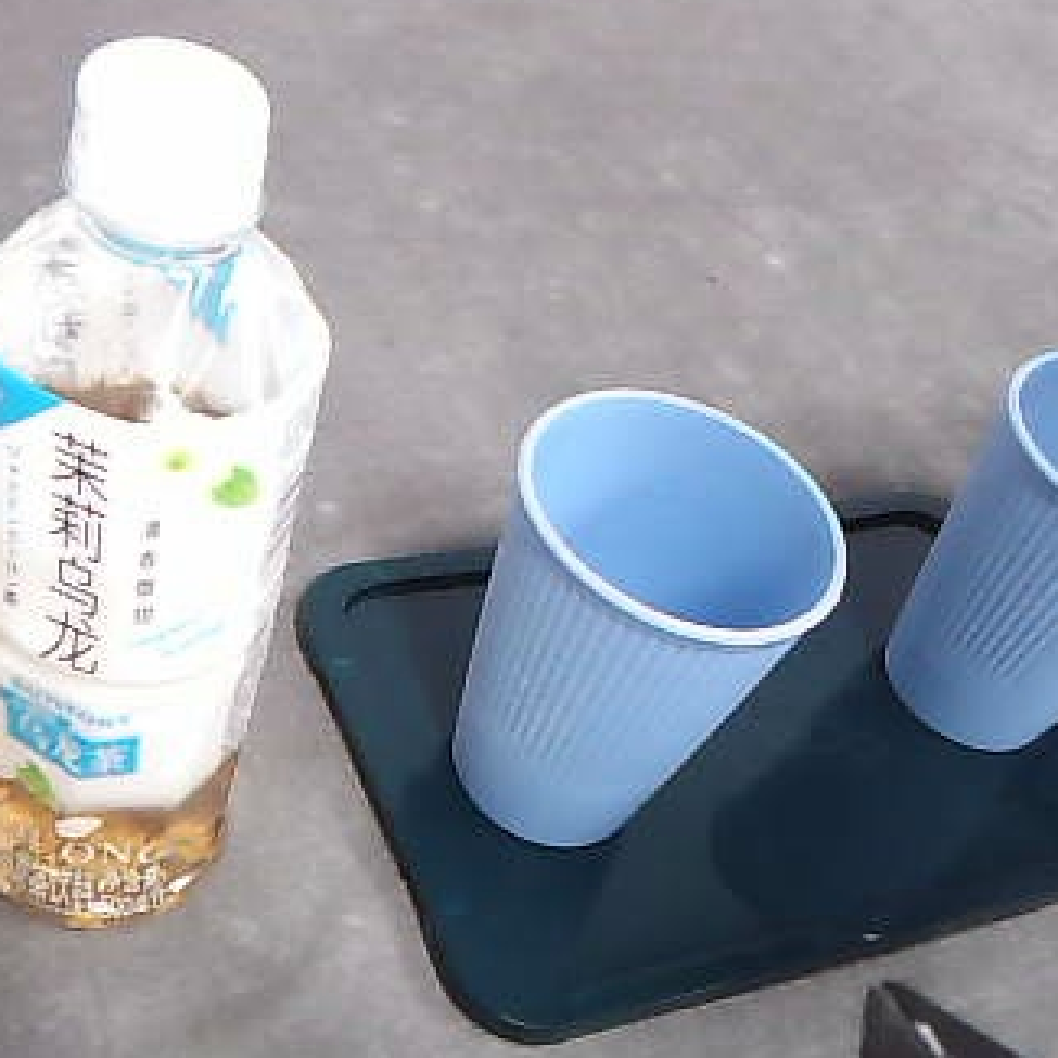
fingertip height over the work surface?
About 225mm

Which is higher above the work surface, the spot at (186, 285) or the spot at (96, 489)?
The spot at (186, 285)

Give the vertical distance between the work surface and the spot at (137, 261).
About 187mm

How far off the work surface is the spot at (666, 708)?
About 79mm

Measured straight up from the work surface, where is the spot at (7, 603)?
About 113mm

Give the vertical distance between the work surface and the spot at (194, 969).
About 0mm

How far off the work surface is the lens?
About 336mm

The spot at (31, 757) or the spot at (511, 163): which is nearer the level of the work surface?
The spot at (511, 163)

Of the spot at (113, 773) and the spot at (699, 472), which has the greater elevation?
The spot at (699, 472)

